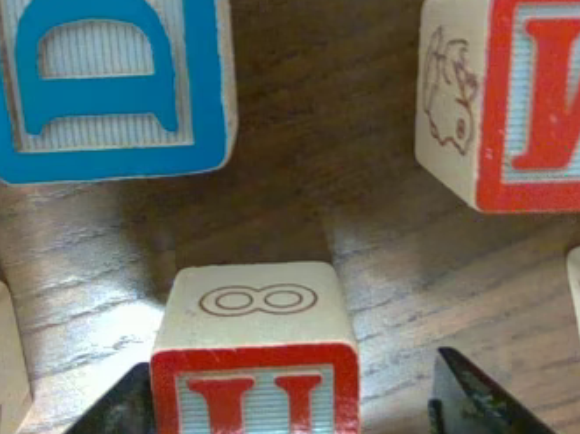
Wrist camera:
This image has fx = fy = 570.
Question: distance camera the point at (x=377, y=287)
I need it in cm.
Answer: 11.2 centimetres.

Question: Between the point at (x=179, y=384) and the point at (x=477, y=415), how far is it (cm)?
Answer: 4.1 centimetres.

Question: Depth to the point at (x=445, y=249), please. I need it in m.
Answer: 0.110 metres.

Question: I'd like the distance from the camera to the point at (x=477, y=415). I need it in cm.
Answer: 7.4 centimetres.

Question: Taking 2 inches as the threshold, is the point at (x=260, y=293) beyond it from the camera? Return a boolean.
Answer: True

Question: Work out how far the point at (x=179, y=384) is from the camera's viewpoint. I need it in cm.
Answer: 8.1 centimetres.

